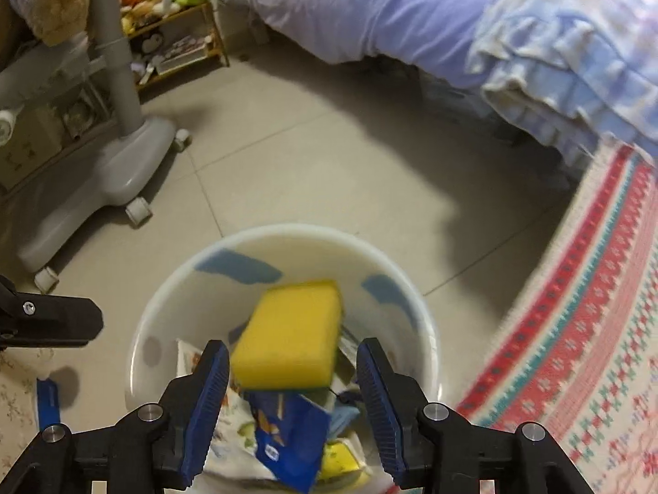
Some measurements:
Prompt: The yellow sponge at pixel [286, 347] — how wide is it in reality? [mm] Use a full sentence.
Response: To fit around the yellow sponge at pixel [286, 347], the fingers should spread 64 mm.

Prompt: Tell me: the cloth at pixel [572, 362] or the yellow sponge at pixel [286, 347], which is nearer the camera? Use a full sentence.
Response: Looking at the cloth at pixel [572, 362] and the yellow sponge at pixel [286, 347], the camera sits closer to the cloth.

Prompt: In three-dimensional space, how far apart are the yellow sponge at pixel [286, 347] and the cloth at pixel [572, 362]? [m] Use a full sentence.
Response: The yellow sponge at pixel [286, 347] and the cloth at pixel [572, 362] are 0.166 m apart.

